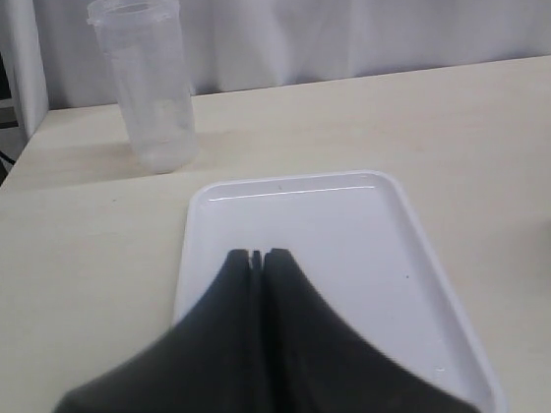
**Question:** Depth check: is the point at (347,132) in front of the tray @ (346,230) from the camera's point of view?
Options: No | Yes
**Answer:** No

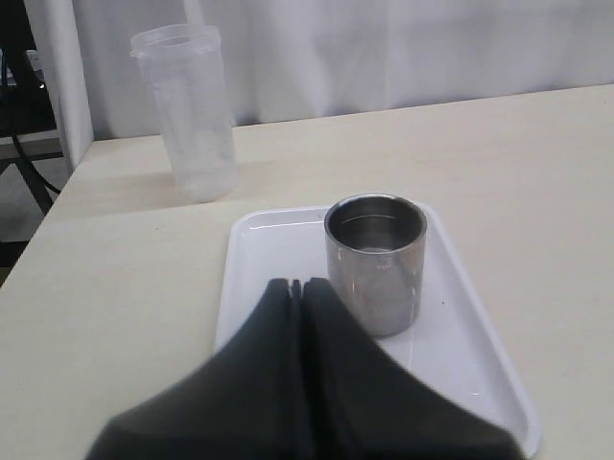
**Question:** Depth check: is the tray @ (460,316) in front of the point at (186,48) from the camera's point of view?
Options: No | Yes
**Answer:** Yes

